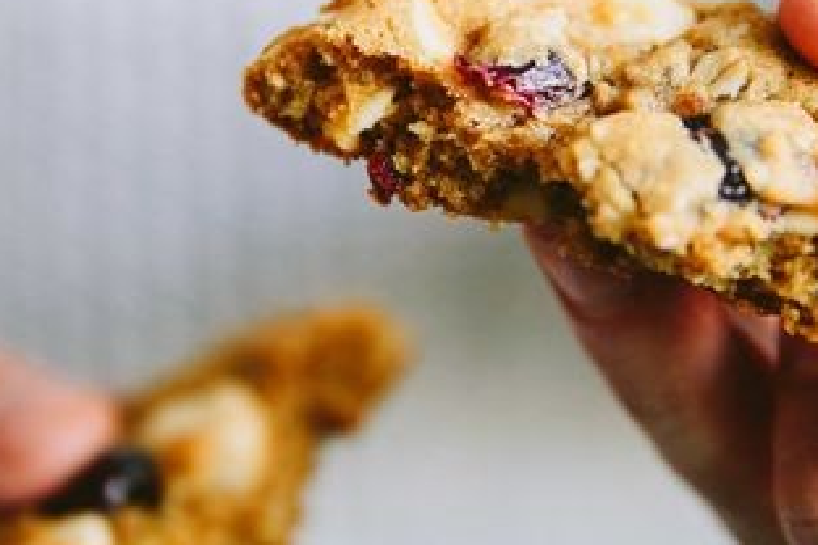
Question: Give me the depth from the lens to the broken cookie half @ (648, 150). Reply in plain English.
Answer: Estimated at 7.1 inches.

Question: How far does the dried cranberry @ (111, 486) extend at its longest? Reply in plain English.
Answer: Best guess, 0.6 inches.

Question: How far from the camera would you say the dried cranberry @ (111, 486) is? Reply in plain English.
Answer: Close to 9.4 inches.

